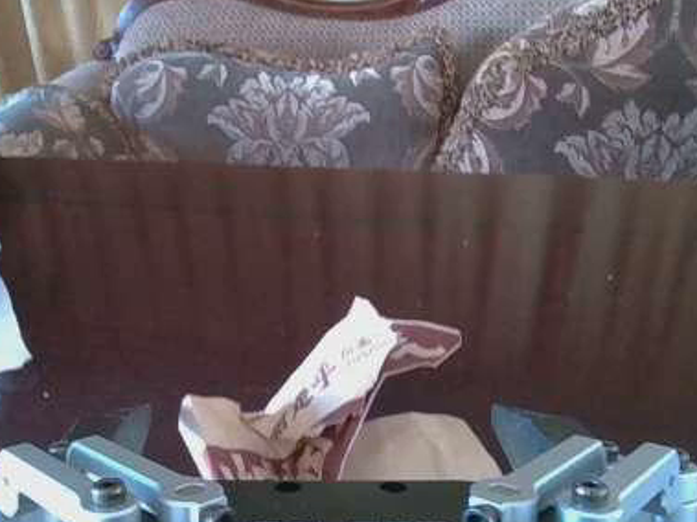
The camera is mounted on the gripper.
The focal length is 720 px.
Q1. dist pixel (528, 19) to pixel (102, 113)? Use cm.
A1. 88 centimeters

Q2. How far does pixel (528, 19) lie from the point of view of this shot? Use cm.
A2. 145 centimeters

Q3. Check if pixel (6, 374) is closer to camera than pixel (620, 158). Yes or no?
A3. yes

